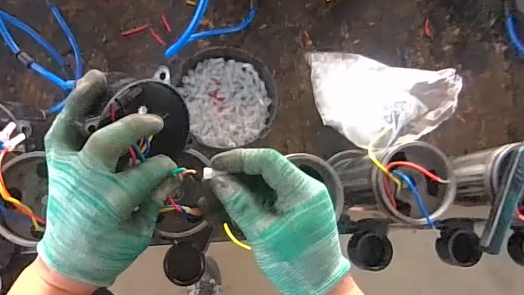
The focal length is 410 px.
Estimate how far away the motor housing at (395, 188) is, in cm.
51.0
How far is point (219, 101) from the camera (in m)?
0.567
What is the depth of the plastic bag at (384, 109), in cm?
58.0
